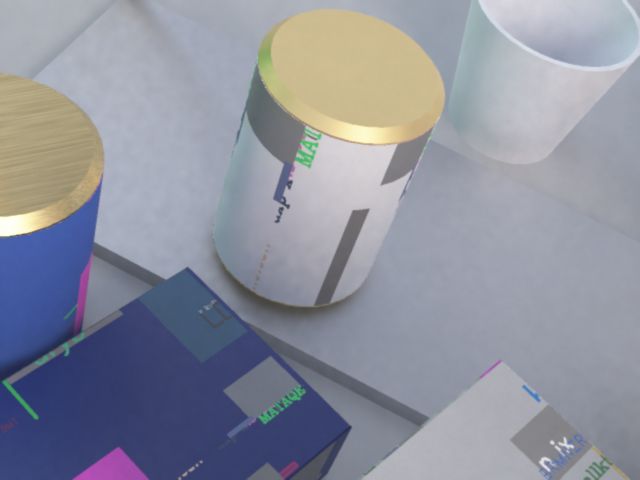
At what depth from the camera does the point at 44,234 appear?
341mm

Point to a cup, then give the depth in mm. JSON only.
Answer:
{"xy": [528, 86], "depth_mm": 524}

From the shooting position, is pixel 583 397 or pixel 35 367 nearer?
pixel 35 367

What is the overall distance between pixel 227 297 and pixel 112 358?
80 mm

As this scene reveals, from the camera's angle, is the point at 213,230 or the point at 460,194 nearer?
the point at 213,230

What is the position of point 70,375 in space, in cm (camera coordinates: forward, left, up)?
(38.4, 8.9, -4.9)

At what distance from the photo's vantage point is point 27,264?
34.8 centimetres

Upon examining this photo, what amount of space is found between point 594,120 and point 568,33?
0.06 metres

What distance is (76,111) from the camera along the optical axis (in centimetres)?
36.9

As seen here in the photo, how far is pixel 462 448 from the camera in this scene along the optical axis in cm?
26.0

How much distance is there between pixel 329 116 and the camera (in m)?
0.39

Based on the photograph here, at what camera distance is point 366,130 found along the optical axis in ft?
1.27

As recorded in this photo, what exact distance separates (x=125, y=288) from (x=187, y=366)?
7.7 cm

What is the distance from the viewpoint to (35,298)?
36.6 cm

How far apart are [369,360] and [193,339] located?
0.287 ft

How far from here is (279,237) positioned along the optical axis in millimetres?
431

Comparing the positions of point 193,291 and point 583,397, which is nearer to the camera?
point 193,291

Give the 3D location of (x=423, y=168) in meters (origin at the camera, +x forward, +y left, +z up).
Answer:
(0.543, -0.052, 0.036)
